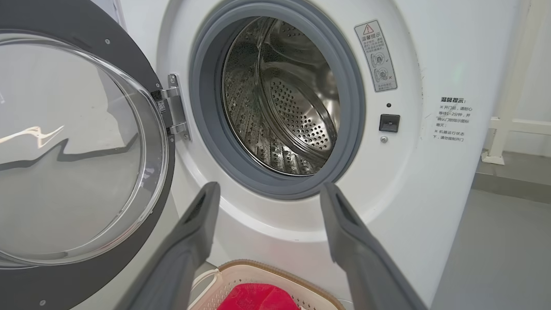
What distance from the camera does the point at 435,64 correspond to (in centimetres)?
25.6

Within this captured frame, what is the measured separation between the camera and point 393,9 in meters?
0.27

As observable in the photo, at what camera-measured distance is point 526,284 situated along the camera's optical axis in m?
0.59

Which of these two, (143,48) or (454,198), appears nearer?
(454,198)

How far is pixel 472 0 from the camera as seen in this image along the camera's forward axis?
0.23 meters

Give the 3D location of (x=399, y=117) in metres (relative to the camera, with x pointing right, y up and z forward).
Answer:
(0.141, 0.043, 0.304)

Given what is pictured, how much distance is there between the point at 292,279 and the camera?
0.48 metres

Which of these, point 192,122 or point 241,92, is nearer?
point 192,122

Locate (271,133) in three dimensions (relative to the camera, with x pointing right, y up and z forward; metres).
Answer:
(-0.017, 0.066, 0.776)

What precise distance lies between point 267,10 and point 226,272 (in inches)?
18.57

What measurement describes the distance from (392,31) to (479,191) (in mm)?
934

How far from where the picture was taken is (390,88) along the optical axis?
0.30 meters

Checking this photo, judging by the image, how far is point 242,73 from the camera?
70.6cm

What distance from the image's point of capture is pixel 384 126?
317 millimetres

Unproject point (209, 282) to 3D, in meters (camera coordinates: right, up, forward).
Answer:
(-0.133, -0.256, 0.490)

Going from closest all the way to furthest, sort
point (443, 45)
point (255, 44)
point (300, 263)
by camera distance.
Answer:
1. point (443, 45)
2. point (300, 263)
3. point (255, 44)

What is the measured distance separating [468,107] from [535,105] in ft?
3.32

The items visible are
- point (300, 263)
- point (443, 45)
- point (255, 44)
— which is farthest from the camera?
point (255, 44)

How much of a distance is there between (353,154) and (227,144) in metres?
0.27

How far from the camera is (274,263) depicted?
505 millimetres

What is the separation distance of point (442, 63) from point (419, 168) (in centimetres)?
11.0

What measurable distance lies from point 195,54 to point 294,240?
0.36 m
